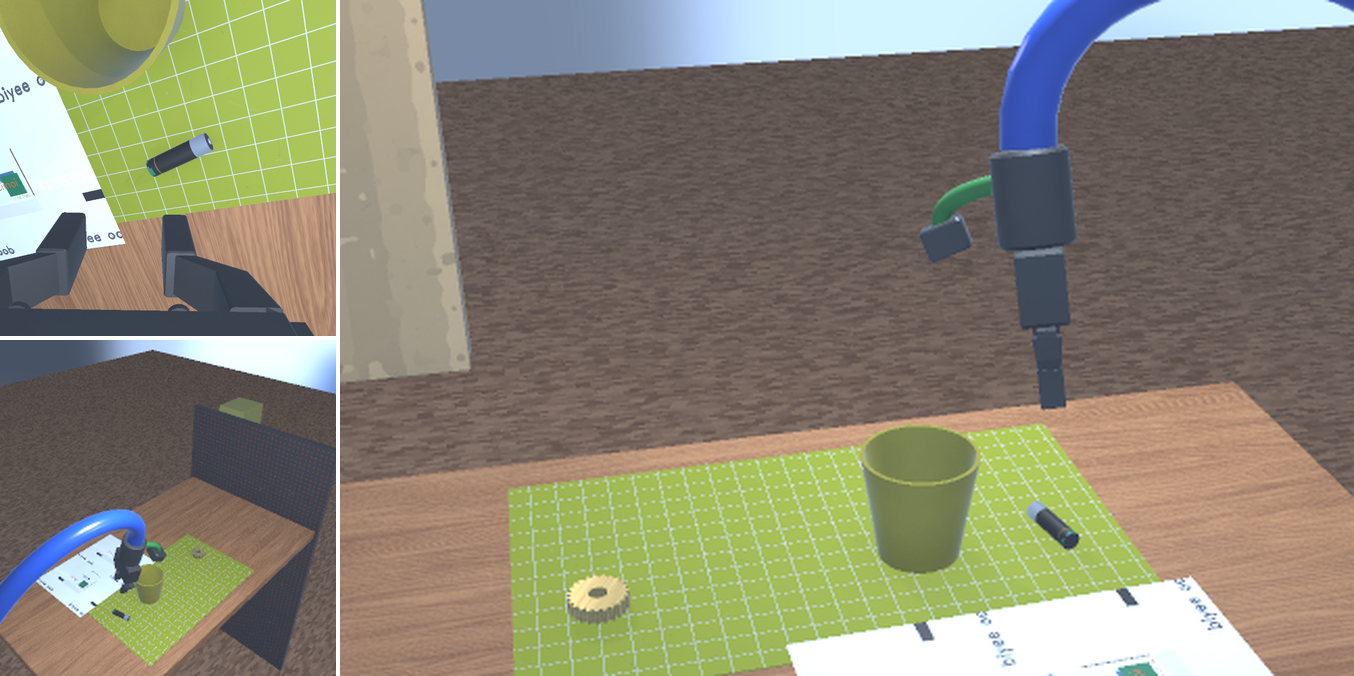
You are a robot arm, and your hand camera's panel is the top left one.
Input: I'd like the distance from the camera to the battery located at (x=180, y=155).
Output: Around 8.3 inches
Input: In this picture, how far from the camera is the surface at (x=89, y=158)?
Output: Around 9.7 inches
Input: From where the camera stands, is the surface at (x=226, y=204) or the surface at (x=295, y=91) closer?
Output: The surface at (x=295, y=91)
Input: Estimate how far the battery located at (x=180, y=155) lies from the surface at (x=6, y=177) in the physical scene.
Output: Around 7.0 inches
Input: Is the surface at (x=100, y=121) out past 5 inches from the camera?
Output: Yes
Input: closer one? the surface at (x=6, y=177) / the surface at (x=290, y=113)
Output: The surface at (x=290, y=113)
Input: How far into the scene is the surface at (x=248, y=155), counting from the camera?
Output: Around 8.4 inches
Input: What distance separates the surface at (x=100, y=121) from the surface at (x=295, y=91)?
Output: Around 5.6 inches
